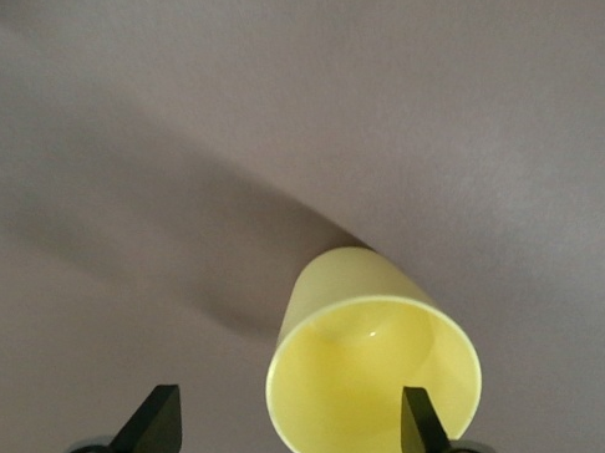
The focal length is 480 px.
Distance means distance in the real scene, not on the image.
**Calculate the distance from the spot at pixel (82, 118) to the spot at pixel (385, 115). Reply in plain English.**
A straight line from the spot at pixel (82, 118) to the spot at pixel (385, 115) would be 14 cm long.

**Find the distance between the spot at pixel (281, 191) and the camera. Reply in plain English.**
Looking through the camera, the spot at pixel (281, 191) is about 23 cm away.

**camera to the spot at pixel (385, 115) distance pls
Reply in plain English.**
From the viewpoint of this photo, the spot at pixel (385, 115) is 22 cm away.

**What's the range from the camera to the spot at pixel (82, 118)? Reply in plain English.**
The distance from the camera to the spot at pixel (82, 118) is 22 cm.

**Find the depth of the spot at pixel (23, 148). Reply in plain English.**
The spot at pixel (23, 148) sits 22 cm from the camera.

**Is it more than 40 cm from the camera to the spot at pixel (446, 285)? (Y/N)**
N

